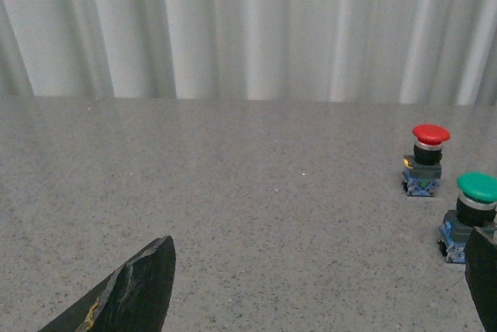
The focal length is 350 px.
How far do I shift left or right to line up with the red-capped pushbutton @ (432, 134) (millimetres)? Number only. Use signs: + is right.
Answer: 149
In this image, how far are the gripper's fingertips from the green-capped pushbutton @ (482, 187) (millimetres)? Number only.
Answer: 233
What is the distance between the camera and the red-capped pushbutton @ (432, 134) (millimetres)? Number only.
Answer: 367
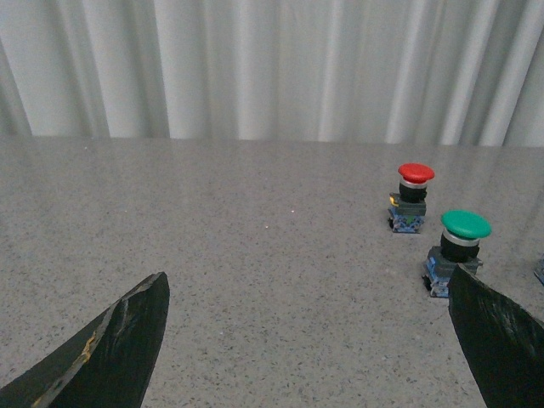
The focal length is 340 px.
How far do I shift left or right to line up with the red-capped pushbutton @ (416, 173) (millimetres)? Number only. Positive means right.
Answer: 149
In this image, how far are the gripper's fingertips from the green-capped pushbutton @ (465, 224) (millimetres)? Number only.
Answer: 232
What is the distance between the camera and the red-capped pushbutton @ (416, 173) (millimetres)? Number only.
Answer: 366
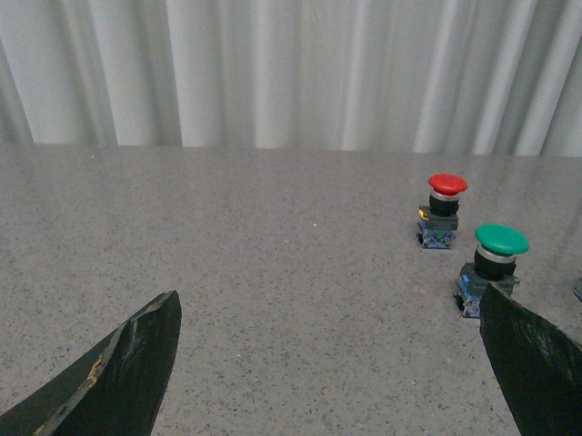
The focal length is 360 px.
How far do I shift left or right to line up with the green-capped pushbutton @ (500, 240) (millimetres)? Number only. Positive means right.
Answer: 153
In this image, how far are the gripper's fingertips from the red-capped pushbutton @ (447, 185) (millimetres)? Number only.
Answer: 308
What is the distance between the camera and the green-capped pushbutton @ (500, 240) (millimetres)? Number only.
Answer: 277
